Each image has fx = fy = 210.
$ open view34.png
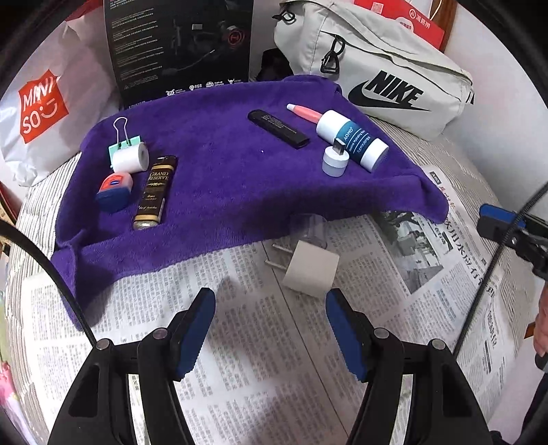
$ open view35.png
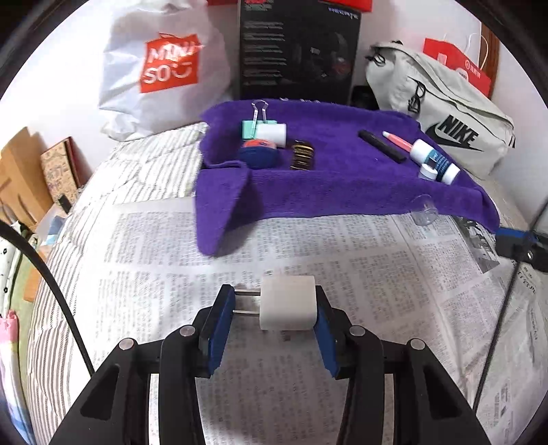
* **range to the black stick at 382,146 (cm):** 23.8
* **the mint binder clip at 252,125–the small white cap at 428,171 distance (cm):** 22.1
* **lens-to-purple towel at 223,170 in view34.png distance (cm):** 17.9
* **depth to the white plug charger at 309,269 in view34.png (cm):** 12.0
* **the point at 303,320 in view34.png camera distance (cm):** 12.8
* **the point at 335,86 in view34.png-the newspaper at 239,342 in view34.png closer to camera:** newspaper at 239,342 in view34.png
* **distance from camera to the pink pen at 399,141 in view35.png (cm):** 26.0
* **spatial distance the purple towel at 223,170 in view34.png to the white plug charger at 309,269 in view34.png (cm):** 11.8
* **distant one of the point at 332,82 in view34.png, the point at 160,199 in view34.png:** point at 332,82 in view34.png
